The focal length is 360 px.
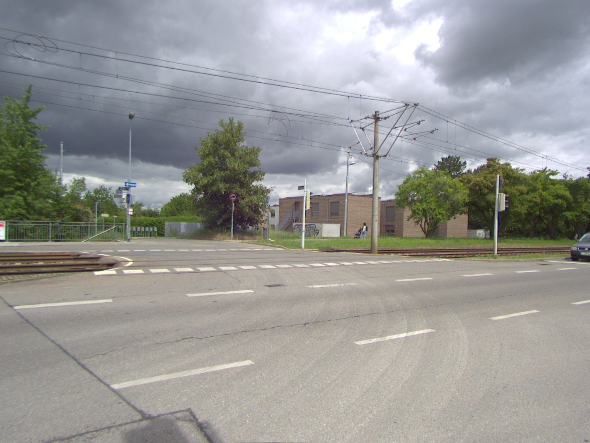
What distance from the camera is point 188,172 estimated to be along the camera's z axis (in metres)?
29.0

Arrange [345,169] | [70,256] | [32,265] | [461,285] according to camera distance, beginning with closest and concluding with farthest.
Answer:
1. [461,285]
2. [32,265]
3. [70,256]
4. [345,169]

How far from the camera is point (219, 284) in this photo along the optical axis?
856cm

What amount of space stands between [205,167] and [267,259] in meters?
17.9

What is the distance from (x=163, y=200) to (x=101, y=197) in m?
11.6

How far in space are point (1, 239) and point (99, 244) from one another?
6810 millimetres

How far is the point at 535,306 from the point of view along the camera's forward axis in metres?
7.03

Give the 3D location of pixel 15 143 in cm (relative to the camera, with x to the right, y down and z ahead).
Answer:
(-1915, -515, 2391)

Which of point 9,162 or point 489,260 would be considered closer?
point 489,260

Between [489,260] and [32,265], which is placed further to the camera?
[489,260]

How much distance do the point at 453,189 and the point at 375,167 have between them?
18596mm

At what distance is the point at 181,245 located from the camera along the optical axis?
18.1m

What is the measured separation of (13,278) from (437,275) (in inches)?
434

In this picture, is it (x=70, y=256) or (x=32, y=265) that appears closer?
(x=32, y=265)

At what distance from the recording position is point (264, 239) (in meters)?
23.2

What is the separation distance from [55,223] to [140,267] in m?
18.8

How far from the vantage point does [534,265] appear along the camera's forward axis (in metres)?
14.9

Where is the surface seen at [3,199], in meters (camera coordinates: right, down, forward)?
(-18.68, -1.34, 22.31)

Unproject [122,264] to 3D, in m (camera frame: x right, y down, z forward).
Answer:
(-4.90, 1.18, 10.05)

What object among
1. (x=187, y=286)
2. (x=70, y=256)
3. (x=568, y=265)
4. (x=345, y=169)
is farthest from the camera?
(x=345, y=169)

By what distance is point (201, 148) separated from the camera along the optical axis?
2926 cm

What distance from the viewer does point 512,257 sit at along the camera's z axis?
59.9 ft

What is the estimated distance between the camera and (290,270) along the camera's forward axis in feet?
35.7
